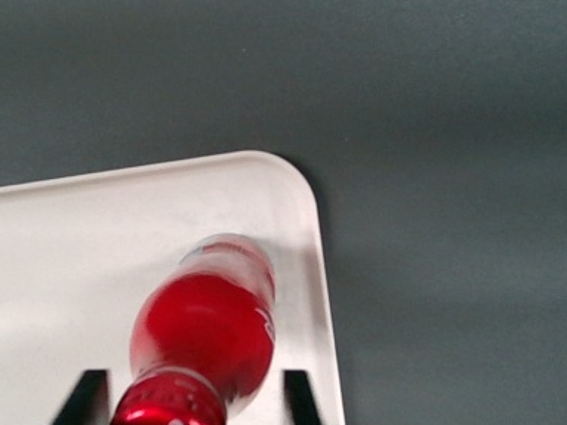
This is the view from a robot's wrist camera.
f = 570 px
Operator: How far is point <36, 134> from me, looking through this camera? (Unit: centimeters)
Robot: approximately 29.7cm
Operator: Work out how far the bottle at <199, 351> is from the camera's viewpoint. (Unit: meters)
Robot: approximately 0.164m
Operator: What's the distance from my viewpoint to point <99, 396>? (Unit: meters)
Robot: approximately 0.135m
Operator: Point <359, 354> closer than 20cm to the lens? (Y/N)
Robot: N
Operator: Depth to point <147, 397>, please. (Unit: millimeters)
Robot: approximately 128mm
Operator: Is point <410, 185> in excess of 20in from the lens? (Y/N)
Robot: N
